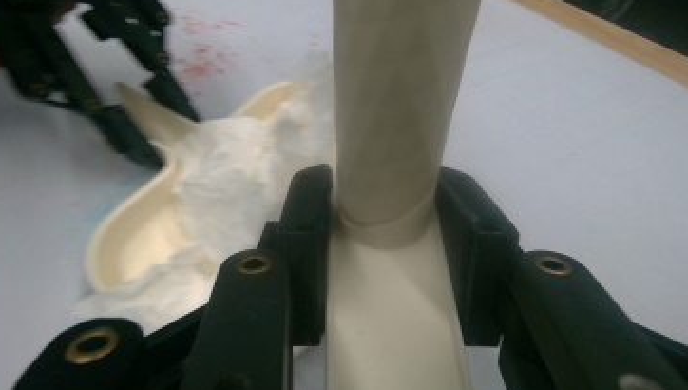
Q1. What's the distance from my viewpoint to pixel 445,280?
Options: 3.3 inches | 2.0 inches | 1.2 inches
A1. 3.3 inches

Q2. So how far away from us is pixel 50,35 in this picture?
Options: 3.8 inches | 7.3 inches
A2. 7.3 inches

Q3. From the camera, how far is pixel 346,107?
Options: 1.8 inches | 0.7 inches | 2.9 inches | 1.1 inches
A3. 2.9 inches

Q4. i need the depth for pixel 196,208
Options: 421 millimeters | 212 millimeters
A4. 212 millimeters

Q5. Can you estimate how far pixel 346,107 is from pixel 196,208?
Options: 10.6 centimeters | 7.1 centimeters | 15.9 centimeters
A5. 15.9 centimeters

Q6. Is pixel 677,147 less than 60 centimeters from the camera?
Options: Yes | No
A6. Yes

